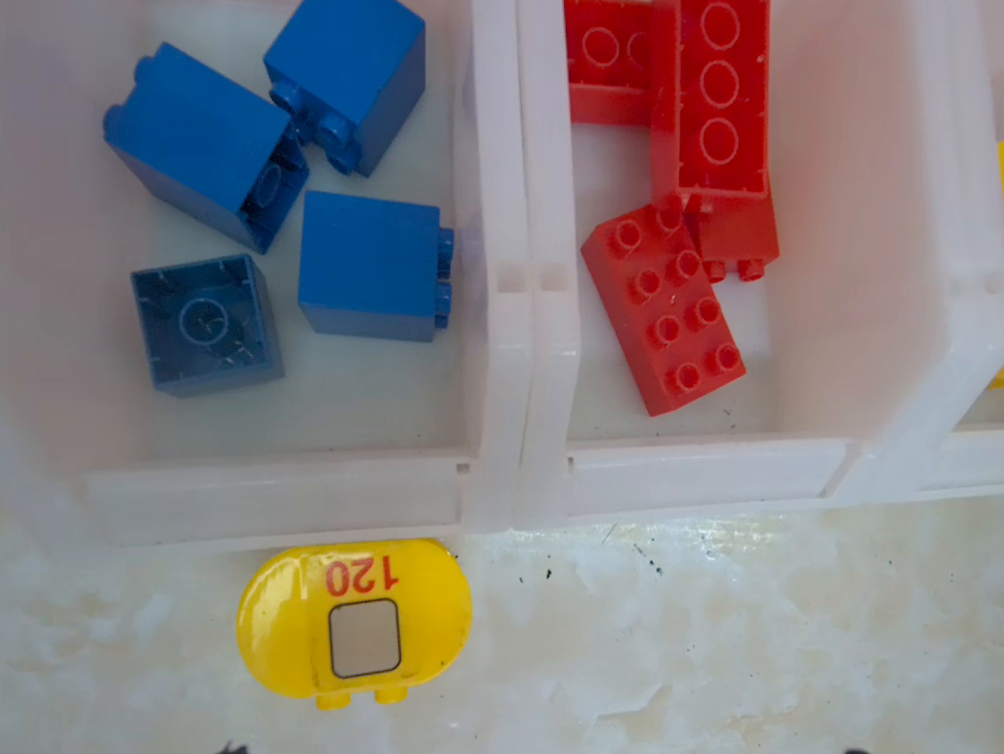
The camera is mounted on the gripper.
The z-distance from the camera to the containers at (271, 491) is 15.6 cm.
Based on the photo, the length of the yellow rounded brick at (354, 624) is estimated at 6.3 cm.
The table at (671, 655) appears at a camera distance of 21.8 cm.
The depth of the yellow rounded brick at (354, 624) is 16.7 cm.
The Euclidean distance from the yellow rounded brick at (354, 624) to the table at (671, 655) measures 11.4 cm.
